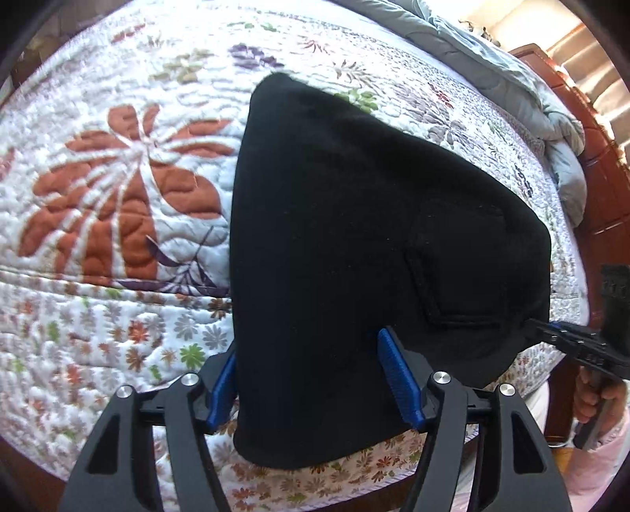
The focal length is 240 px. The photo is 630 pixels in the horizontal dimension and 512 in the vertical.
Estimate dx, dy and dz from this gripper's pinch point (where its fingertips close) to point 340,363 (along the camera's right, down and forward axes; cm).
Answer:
(1.3, 1.4, -1.4)

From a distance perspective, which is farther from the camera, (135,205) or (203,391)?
(135,205)

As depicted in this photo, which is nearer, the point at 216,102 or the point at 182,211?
the point at 182,211

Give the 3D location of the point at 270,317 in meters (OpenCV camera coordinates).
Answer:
(-0.019, 0.022, 0.104)

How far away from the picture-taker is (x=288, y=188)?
11.4cm

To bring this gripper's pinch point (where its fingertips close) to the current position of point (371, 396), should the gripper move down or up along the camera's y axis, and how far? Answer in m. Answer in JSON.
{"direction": "down", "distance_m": 0.036}

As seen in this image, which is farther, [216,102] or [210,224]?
[216,102]

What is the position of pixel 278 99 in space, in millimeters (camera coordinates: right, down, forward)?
(-21, -100, 118)

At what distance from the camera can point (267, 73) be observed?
7.55 inches

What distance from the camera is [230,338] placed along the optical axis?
4.89 inches

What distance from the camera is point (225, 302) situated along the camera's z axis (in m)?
0.13

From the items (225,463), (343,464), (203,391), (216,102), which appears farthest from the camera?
(216,102)

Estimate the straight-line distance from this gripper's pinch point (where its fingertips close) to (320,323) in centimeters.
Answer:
1.9

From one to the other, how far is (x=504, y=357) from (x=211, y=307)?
0.23m

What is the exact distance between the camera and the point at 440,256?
14.3 cm

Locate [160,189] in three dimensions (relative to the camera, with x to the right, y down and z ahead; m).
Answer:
(-0.096, -0.049, 0.123)

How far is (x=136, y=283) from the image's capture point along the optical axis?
11.0cm

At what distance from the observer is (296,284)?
0.362ft

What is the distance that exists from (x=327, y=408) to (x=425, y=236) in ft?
0.38

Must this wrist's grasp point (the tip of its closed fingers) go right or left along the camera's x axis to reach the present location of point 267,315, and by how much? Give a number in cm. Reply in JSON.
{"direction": "left", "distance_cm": 2.1}

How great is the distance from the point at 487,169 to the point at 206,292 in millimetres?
427

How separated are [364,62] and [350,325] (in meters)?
0.41

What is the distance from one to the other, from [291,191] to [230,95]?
141mm

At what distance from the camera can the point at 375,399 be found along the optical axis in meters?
0.12

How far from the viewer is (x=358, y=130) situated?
12.8 centimetres

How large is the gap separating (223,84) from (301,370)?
0.786 feet

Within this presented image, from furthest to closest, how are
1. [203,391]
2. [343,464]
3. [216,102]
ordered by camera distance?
1. [216,102]
2. [343,464]
3. [203,391]
